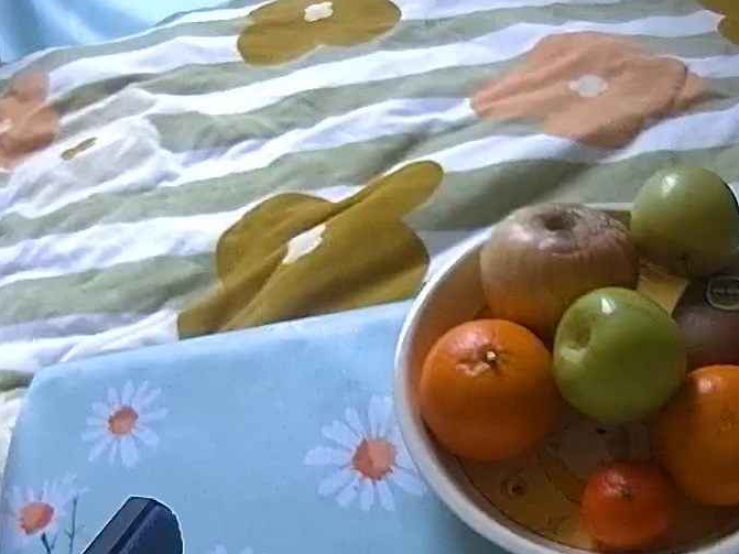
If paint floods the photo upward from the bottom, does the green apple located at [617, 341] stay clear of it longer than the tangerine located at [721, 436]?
yes
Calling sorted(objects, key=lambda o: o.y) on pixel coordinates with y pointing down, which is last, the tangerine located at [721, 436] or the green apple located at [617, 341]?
the tangerine
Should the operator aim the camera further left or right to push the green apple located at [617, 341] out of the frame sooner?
left
